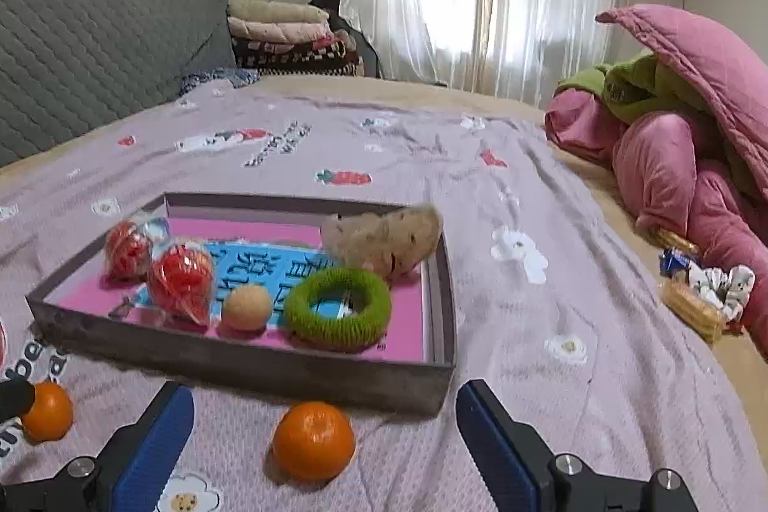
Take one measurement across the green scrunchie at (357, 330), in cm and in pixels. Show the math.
Physical size ≈ 7.0 cm
Opposite edges: (284, 302), (390, 314)
Size in the image = √((390 - 284)² + (314 - 302)²) = 107 px
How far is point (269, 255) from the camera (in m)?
0.350
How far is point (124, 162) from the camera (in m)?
0.575
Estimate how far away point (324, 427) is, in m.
0.175
